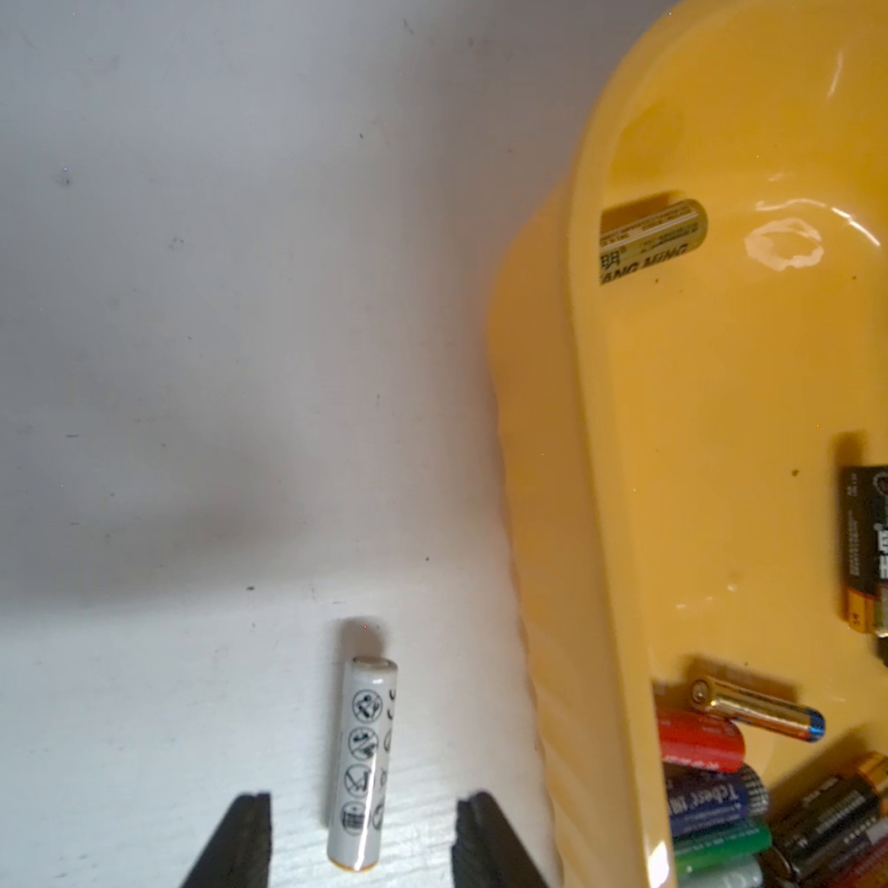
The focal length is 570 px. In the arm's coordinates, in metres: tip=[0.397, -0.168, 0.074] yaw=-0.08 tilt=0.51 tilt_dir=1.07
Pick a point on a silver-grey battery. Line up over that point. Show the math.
Silver-grey battery: at (371, 671)
Where the gripper would land: (318, 694)
Offset right in the picture ≈ 0.012 m
Offset up in the picture ≈ 0.008 m
Picture right, in the arm's axes = (cos(yaw), sin(yaw)) = (cos(-0.08), sin(-0.08)) = (0.997, -0.080)
Picture up, in the arm's axes = (-sin(yaw), cos(yaw)) = (0.080, 0.997)
Move = offset right × picture right + offset up × picture up = 0.012 × (0.997, -0.080) + 0.008 × (0.080, 0.997) = (0.013, 0.007) m
Goal = tip + move = (0.397, -0.168) + (0.013, 0.007) = (0.410, -0.161) m
Length of the move = √(0.013² + 0.007²) = 0.015 m
Lined up before the move (within 0.02 m)? 0.015 < 0.02, so yes
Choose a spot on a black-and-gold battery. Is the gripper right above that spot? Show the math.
Black-and-gold battery: at (725, 700)
Where the gripper would land: (318, 694)
Offset right in the picture ≈ 0.118 m
Offset up in the picture ≈ -0.007 m
Picture right, in the arm's axes = (cos(yaw), sin(yaw)) = (cos(-0.08), sin(-0.08)) = (0.997, -0.080)
Picture up, in the arm's axes = (-sin(yaw), cos(yaw)) = (0.080, 0.997)
Move = offset right × picture right + offset up × picture up = 0.118 × (0.997, -0.080) + (-0.007) × (0.080, 0.997) = (0.117, -0.016) m
Goal = tip + move = (0.397, -0.168) + (0.117, -0.016) = (0.514, -0.184) m
Length of the move = √(0.117² + (-0.016)²) = 0.118 m
Lined up (within 0.02 m)? 0.118 ≥ 0.02, so no
